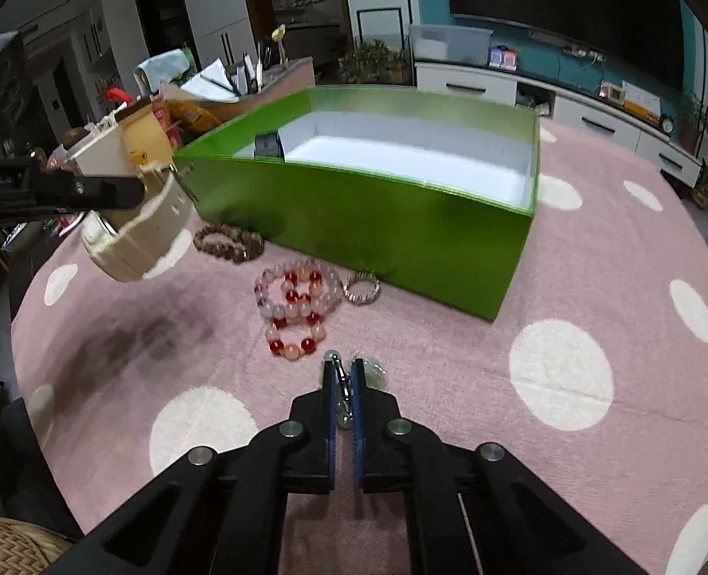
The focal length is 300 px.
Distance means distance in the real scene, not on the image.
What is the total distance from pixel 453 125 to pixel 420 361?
0.819 ft

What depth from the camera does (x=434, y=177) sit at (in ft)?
0.865

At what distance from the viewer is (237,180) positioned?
0.188m

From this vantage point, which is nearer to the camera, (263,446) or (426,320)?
(263,446)

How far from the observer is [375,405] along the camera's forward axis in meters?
0.093

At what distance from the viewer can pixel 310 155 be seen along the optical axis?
326mm

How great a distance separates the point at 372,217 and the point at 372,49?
6.521 ft

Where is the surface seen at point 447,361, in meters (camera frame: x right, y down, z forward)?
(0.048, 0.038, 0.146)

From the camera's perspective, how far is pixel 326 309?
0.177 meters

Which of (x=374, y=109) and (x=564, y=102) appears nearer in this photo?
(x=374, y=109)

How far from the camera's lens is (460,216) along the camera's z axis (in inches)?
4.80

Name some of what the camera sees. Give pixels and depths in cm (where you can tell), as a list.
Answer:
- small silver ring (362, 289)
- cream wristwatch (140, 235): 9.8 cm
- green box (374, 220): 15.2 cm
- brown bead bracelet (228, 242)
- pink-and-red bead bracelet (296, 303)

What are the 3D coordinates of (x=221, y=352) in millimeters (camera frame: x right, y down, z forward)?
(-79, 39, 163)

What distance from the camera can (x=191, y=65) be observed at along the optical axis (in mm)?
496

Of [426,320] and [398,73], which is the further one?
[398,73]

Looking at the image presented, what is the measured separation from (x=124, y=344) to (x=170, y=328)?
0.153 ft

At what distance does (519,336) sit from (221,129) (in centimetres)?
30.6

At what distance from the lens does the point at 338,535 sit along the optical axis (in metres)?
0.094
